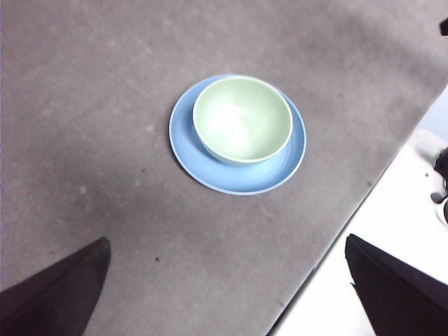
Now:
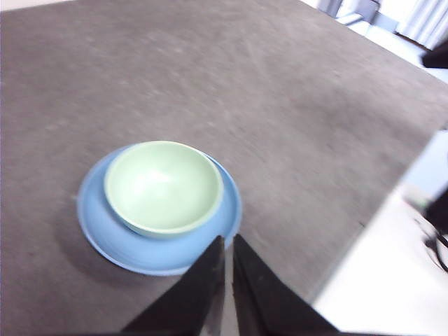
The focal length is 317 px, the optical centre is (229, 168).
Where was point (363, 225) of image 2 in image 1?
[371, 185]
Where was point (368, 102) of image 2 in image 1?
[387, 31]
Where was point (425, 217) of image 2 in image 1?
[435, 168]
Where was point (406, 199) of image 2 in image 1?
[418, 150]
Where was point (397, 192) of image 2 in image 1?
[410, 142]
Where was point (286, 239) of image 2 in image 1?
[293, 208]
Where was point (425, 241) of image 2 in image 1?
[434, 197]
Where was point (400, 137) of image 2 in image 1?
[419, 74]
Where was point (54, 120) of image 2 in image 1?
[49, 100]
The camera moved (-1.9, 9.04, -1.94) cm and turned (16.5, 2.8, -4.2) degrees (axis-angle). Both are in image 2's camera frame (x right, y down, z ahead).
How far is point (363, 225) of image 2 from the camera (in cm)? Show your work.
Match in image 1: (371, 185)
Lens distortion: small
Corrected for the turn = (371, 185) rotated by (-16.5, -2.8, 4.2) degrees = (356, 290)
Disparity in y = 290 - 225 = 65 px
Pixels from centre = 290 - 168 = 122 px
Depth = (focal length * move down - pixels from centre * move ahead) / disparity = (317 * 9.04 - 122 * (-1.94)) / 65 = (2865.68 - (-236.68)) / 65 = 3102.36 / 65 = 47.7 cm
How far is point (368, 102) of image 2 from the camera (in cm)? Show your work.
Match in image 1: (387, 31)
Lens distortion: small
Corrected for the turn = (387, 31) rotated by (-16.5, -2.8, 4.2) degrees = (363, 142)
Disparity in y = 142 - 102 = 40 px
Pixels from centre = 142 - 168 = -26 px
Depth = (focal length * move down - pixels from centre * move ahead) / disparity = (317 * 9.04 - (-26) * (-1.94)) / 40 = (2865.68 - 50.44) / 40 = 2815.24 / 40 = 70.4 cm
